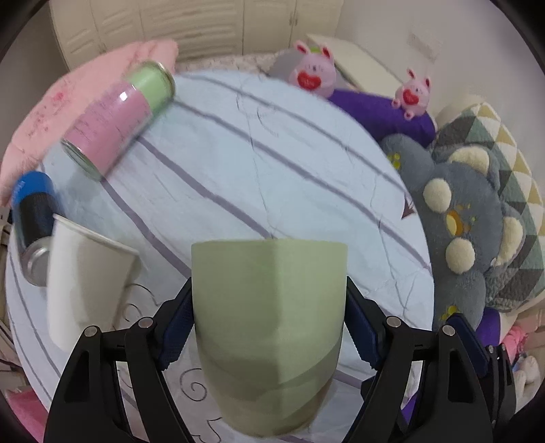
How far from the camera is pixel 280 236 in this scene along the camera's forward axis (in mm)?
159

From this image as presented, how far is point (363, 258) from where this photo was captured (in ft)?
0.51

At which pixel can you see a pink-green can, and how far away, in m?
(116, 119), 0.141 m

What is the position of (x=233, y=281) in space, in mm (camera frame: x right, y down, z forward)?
(-13, 21, 74)

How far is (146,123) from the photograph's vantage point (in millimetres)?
183

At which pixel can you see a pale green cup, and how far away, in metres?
[269,327], 0.070 metres

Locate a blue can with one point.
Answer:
[32, 218]

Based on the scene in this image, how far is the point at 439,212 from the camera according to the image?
0.43 metres

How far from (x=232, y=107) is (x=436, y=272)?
24.31 inches

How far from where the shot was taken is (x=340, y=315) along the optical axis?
8.7 cm

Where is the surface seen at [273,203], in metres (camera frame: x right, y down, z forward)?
(0.004, -0.016, 0.169)

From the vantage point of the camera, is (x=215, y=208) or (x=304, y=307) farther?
(x=215, y=208)

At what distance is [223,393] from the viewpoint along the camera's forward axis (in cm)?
7.7

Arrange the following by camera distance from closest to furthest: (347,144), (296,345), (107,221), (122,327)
(296,345), (122,327), (107,221), (347,144)

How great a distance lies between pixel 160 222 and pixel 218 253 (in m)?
0.10

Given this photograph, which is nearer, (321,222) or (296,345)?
(296,345)

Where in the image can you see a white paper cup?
(82, 283)

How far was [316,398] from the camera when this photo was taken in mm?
76

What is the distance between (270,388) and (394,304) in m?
0.13

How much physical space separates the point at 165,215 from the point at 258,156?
9.7 cm

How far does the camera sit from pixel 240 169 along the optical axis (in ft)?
0.59

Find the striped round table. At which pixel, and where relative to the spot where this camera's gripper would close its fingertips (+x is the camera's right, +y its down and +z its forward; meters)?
(273, 164), offset (0.005, -0.089, 0.054)

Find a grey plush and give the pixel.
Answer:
[467, 232]
